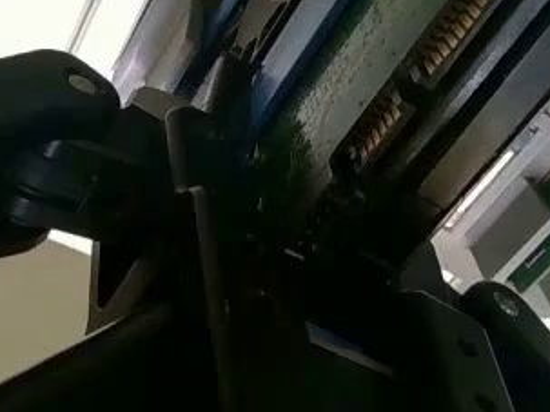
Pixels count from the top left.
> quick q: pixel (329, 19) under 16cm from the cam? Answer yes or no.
Yes.
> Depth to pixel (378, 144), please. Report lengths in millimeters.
About 106mm from the camera.
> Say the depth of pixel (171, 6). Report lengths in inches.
The camera is 8.9in from pixel (171, 6).
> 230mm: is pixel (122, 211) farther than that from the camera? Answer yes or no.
No.
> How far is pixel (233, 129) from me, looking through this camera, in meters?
0.135m.
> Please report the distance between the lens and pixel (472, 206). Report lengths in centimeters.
26.1cm, roughly.
